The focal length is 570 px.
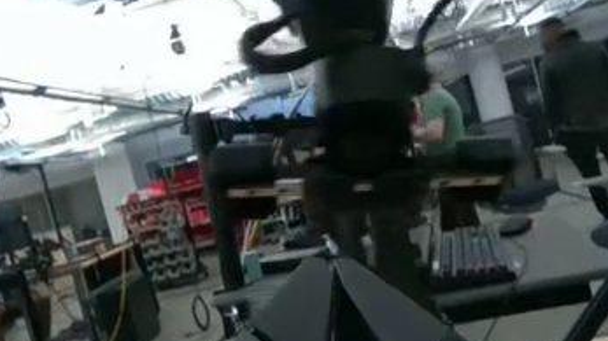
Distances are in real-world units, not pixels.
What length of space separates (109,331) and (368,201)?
425.0 cm

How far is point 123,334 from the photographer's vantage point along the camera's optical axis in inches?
165.14

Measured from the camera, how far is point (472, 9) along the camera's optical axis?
15.445ft

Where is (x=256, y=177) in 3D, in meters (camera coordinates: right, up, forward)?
(-0.029, -0.004, 0.347)

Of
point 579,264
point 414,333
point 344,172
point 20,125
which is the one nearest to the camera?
point 414,333

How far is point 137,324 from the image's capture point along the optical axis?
4.273m

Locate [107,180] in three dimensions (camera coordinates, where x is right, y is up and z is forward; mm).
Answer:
(-1745, -94, 4953)

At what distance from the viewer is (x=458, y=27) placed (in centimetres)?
473.6

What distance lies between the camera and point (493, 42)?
460.1 centimetres

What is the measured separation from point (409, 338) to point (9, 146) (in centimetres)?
544.9

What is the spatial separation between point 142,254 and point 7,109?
1.759m

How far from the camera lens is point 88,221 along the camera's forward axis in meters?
4.928

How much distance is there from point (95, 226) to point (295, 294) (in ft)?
17.111

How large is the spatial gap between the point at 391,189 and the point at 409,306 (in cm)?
24.5

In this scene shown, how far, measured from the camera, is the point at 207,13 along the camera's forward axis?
4742 mm

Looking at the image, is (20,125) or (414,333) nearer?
(414,333)

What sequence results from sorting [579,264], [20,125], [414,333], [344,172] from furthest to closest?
1. [20,125]
2. [579,264]
3. [344,172]
4. [414,333]

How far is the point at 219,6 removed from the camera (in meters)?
4.758

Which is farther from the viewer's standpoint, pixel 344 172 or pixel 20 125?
pixel 20 125

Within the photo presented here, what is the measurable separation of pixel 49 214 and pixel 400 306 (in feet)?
17.578

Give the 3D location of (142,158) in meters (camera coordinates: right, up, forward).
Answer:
(-1.429, 0.108, 4.957)

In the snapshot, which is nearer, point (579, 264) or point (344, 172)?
point (344, 172)

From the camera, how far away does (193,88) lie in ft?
15.823
